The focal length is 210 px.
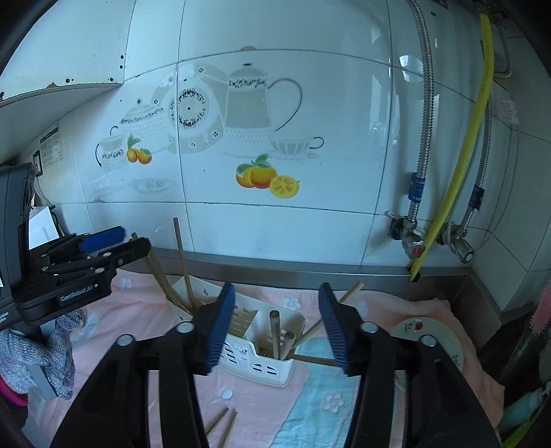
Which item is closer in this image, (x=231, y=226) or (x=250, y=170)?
(x=250, y=170)

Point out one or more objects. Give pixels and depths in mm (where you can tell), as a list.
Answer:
- steel ledge (310,267): 381 mm
- yellow hose (461,159)
- grey cloth (52,358)
- small plate (444,341)

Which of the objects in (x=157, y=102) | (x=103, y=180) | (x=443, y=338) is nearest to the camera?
(x=157, y=102)

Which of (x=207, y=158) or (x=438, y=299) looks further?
(x=438, y=299)

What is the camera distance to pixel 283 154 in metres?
0.297

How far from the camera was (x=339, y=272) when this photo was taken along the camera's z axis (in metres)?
0.372

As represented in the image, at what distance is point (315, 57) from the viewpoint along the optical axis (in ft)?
0.706

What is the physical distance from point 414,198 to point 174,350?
336 mm

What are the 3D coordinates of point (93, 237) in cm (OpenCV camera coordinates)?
(-19.4, 0.3, 16.5)

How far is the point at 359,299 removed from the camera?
382 mm

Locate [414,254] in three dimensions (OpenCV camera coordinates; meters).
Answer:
(0.213, 0.030, 0.272)

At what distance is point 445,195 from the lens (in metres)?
0.267

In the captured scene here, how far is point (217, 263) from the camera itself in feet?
1.276

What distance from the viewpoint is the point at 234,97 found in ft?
0.845

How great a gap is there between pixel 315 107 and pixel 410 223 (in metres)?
0.229

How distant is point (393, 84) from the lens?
21.7 cm

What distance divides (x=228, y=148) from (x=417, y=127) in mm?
300

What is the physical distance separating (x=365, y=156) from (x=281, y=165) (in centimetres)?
12.9
